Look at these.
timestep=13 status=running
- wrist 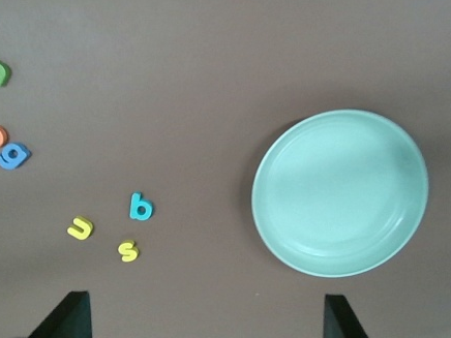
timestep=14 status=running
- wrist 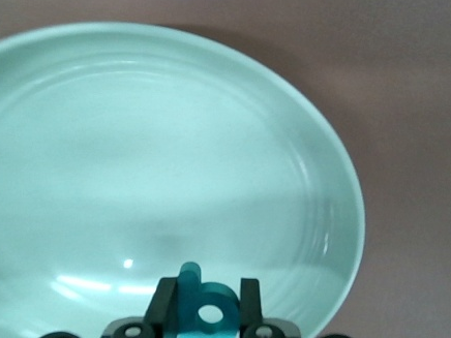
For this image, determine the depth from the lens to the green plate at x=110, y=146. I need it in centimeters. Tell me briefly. It's roughly 17.0 centimetres from the lens.
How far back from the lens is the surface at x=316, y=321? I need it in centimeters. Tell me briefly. I'd estimate 20.0 centimetres.
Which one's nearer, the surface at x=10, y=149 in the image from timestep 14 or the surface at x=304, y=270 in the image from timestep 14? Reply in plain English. Looks like the surface at x=10, y=149 in the image from timestep 14.
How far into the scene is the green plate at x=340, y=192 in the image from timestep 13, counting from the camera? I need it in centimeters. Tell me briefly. Around 46.4 centimetres.
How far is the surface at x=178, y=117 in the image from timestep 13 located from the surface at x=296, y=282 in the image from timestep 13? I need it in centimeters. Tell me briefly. ~25.2 centimetres
